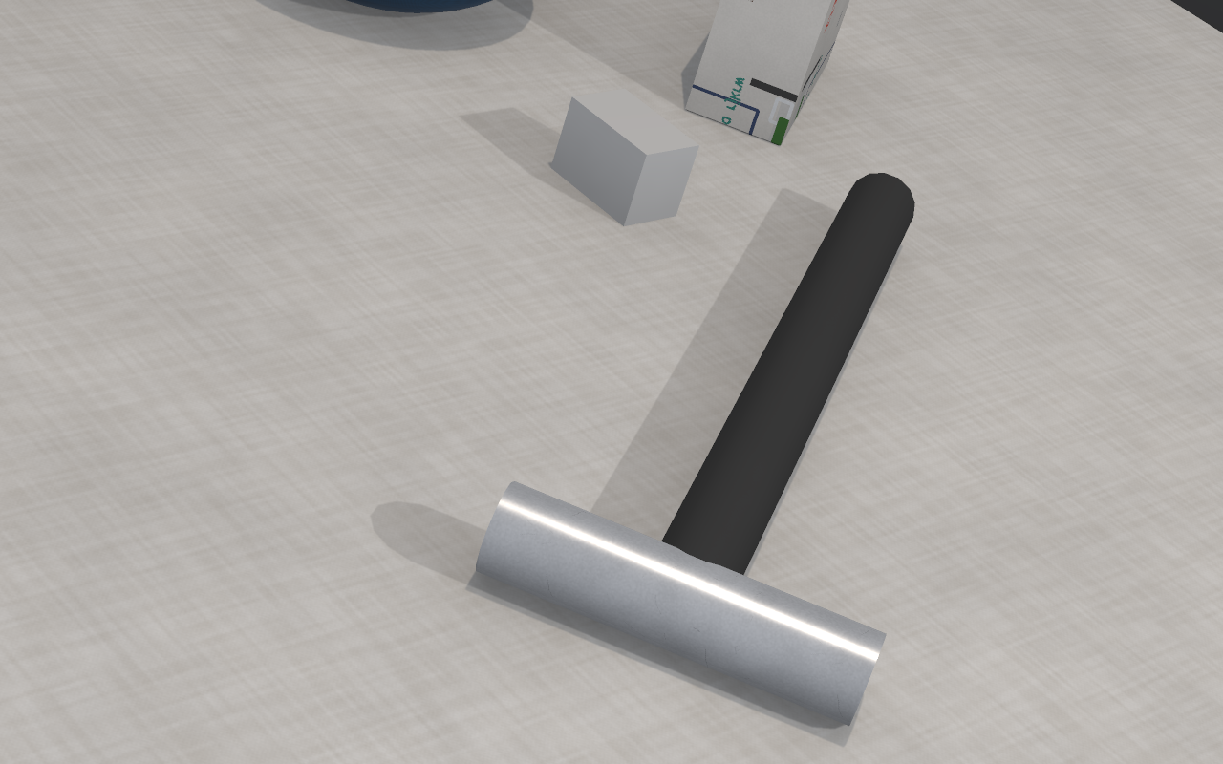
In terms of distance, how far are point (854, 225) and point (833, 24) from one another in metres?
0.15

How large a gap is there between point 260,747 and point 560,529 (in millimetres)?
111

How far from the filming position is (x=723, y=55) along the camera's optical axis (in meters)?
1.01

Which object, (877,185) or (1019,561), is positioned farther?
(877,185)

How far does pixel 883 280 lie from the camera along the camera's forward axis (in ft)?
3.04

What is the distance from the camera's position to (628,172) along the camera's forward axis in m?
0.93

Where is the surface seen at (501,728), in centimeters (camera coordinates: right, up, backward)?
(-2.8, -8.9, -69.1)

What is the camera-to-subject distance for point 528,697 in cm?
70.5

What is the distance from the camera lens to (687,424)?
0.84m

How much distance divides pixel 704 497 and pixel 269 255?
7.01 inches

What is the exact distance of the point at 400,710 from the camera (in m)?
0.69

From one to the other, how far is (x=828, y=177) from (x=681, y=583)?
32.3cm

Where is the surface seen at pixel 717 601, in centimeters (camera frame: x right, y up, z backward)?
(2.8, -5.9, -72.2)

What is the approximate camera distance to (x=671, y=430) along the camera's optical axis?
2.734 feet

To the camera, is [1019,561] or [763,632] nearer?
[763,632]

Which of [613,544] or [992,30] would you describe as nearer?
[613,544]

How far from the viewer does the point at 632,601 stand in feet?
2.38
